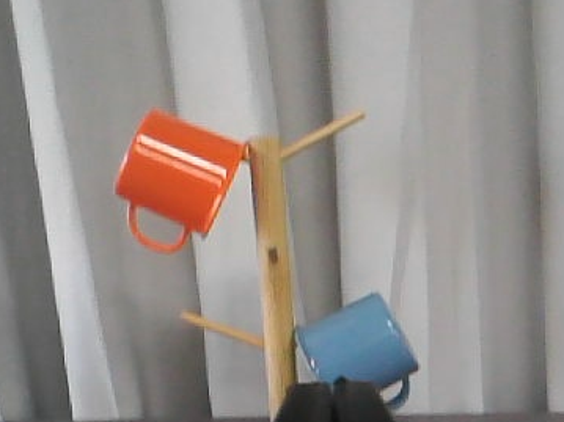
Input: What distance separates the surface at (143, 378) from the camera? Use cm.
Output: 77.1 centimetres
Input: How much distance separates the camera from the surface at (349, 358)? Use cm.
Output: 52.7 centimetres
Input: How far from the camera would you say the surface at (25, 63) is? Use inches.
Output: 26.6 inches
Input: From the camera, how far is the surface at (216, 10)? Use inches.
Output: 25.7 inches
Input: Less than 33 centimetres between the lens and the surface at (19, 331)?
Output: no
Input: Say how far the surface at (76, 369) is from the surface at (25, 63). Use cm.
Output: 29.2 centimetres
